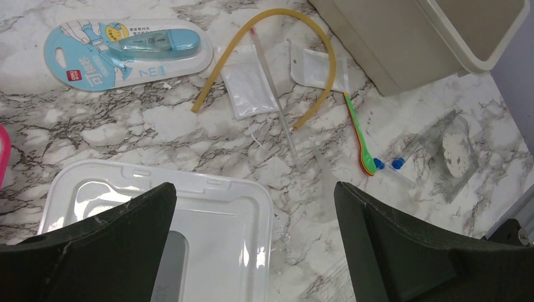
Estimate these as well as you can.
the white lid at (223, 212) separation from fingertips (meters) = 0.154
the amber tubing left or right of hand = right
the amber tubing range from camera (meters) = 0.388
